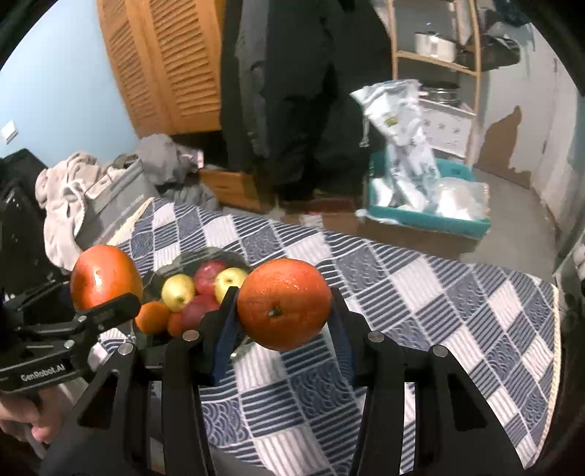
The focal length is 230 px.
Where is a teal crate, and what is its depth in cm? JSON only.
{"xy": [476, 230], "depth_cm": 41.2}
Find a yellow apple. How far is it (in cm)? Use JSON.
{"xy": [232, 276], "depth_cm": 29.4}
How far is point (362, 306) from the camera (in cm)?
32.5
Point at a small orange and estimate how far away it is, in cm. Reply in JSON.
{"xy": [153, 316], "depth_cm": 30.6}
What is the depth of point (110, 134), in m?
0.857
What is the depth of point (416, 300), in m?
0.314
